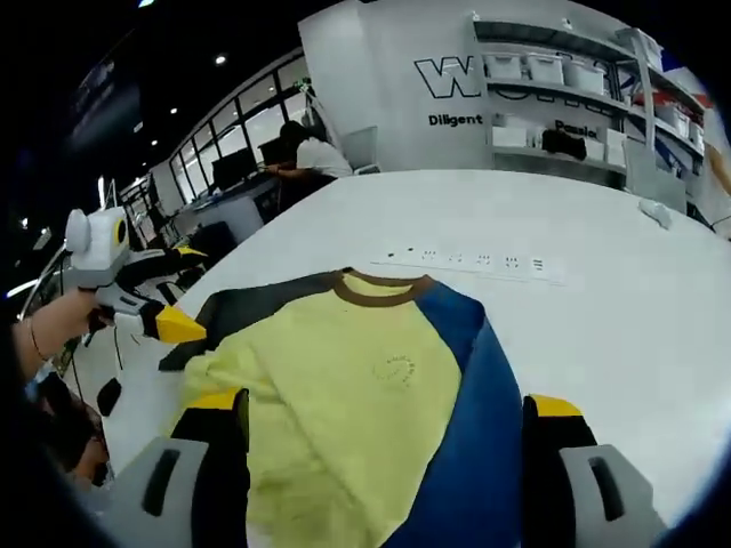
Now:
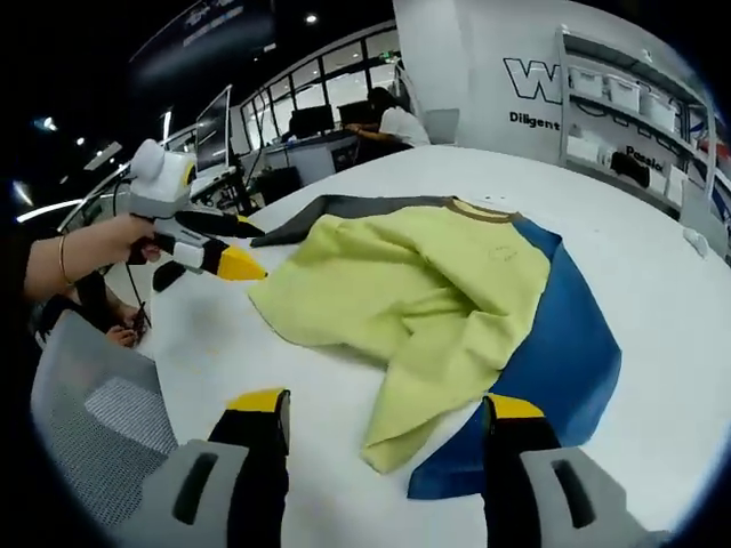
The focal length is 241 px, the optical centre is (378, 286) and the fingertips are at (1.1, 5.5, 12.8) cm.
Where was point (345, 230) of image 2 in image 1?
[215, 371]
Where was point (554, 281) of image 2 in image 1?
[462, 406]
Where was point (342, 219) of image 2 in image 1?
[212, 355]
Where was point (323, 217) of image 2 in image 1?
[194, 357]
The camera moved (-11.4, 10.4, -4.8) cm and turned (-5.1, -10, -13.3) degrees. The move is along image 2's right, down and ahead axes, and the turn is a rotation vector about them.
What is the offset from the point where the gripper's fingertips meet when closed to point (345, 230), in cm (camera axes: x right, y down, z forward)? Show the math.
Match in image 1: (215, 371)
Lens distortion: too large to triangulate
Depth ≈ 28.4 cm
Right of the camera ≈ -4.0 cm
Down from the camera ≈ -6.8 cm
From the fingertips = (right, down, depth) − fingertips = (-4.0, -6.8, 28.4) − (1.1, 5.5, 12.8) = (-5.1, -12.3, 15.6) cm
Between the fingers? no
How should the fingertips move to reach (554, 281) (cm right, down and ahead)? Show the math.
Match in image 1: (462, 406)
Lens distortion: too large to triangulate
Depth ≈ 20.6 cm
Right of the camera ≈ 18.6 cm
Down from the camera ≈ -0.5 cm
From the fingertips = (right, down, depth) − fingertips = (18.6, -0.5, 20.6) − (1.1, 5.5, 12.8) = (17.5, -6.0, 7.8) cm
Between the fingers? no
